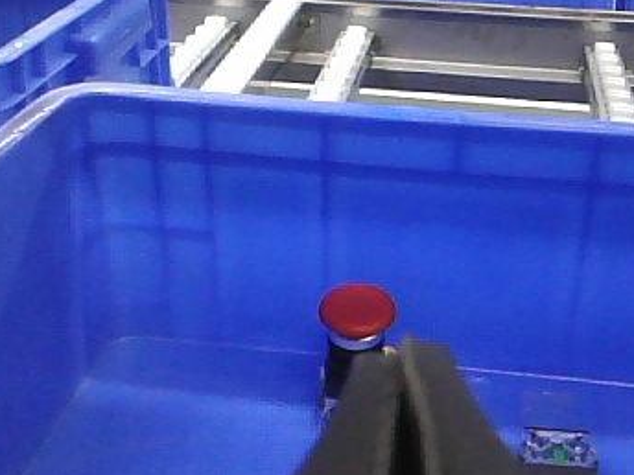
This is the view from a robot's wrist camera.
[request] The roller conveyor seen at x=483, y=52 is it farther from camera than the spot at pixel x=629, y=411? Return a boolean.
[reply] True
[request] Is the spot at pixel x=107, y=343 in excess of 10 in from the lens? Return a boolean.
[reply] True
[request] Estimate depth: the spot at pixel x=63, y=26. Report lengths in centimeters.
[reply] 56.3
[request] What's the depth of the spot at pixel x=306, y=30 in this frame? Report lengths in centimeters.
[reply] 108.4
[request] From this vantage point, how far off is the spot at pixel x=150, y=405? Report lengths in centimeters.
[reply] 50.0
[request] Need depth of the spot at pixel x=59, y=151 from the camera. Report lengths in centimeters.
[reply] 46.2
